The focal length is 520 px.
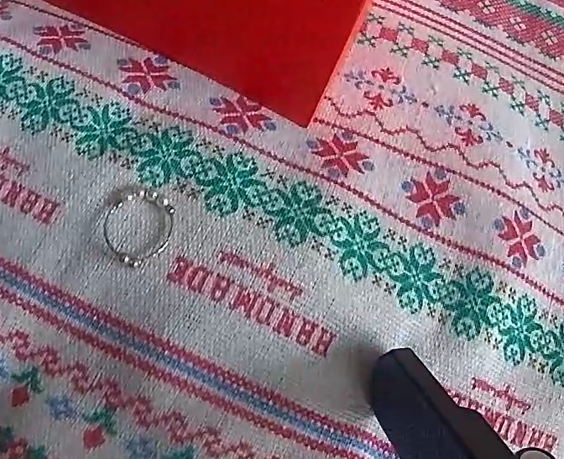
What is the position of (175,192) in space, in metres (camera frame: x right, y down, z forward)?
(-0.025, -0.009, 0.121)

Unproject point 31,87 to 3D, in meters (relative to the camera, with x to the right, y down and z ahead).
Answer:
(-0.066, -0.038, 0.123)

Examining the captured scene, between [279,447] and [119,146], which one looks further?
[119,146]

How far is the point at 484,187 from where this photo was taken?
0.468 ft

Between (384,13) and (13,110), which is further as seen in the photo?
(384,13)

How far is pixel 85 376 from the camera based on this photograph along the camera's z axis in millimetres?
100

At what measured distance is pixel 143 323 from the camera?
107 millimetres

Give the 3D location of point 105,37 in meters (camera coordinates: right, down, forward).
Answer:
(-0.050, -0.056, 0.137)

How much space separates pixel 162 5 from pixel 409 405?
0.364 ft

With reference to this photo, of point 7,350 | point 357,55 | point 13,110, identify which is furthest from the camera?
point 357,55

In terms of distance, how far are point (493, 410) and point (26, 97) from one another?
0.145 meters

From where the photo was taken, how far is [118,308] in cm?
10.7

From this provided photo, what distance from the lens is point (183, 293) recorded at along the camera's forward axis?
11.1 centimetres

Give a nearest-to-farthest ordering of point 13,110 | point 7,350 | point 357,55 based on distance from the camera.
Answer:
point 7,350 < point 13,110 < point 357,55

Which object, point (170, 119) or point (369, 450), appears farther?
point (170, 119)

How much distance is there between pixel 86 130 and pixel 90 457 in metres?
0.079

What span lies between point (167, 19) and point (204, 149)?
3.7 cm

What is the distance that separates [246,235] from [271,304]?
17 mm

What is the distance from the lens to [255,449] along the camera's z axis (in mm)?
101

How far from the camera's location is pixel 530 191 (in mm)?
147

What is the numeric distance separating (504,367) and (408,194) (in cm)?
5.3

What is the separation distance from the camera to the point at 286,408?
10.6 cm

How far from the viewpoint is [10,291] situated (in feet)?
0.338
